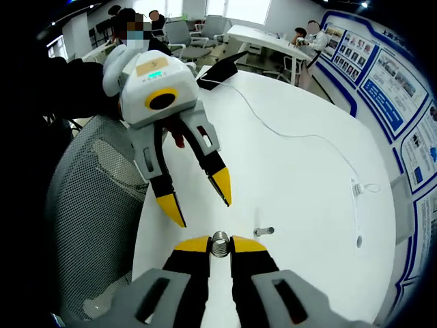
Which lies at a shorter distance from the camera: the point at column 332, row 222 or the point at column 179, row 84?

The point at column 179, row 84

Camera distance of the point at column 149, row 97? Give it in cm. Roughly is fine.

9 centimetres

Compute the depth of the point at column 140, row 248 in camera coordinates. Give it in cm. Roughly is fine.

21 centimetres

